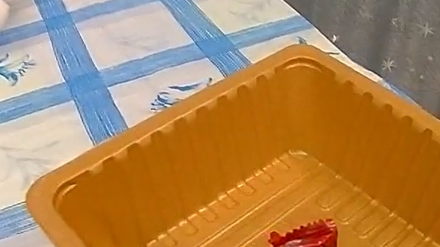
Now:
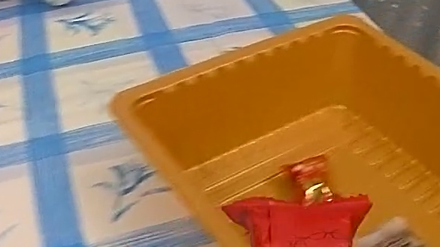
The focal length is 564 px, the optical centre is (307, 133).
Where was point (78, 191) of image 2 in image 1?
out of view
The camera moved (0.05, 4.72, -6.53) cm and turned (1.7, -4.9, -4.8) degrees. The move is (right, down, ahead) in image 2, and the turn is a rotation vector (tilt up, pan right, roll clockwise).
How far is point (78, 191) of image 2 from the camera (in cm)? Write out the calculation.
In image 1: out of view, so can't triangulate
Estimated depth ~ 36.0 cm
